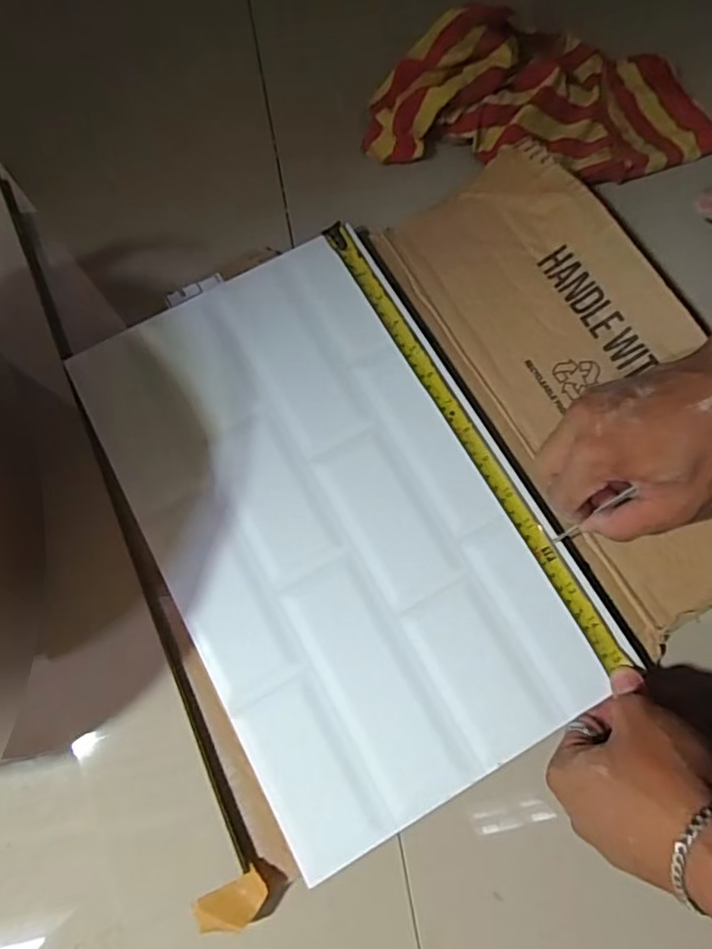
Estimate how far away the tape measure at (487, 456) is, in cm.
42.3
